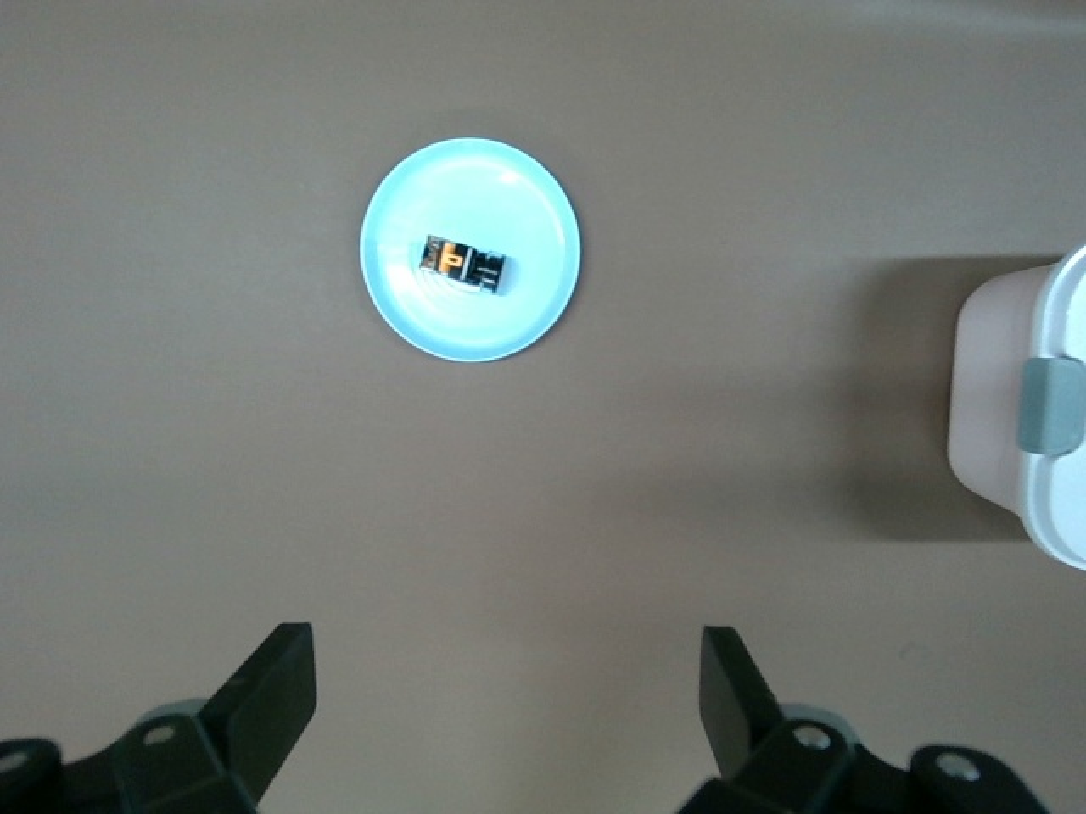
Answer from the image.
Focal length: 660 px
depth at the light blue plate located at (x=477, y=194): 56.1 cm
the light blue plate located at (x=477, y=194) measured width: 18.6 cm
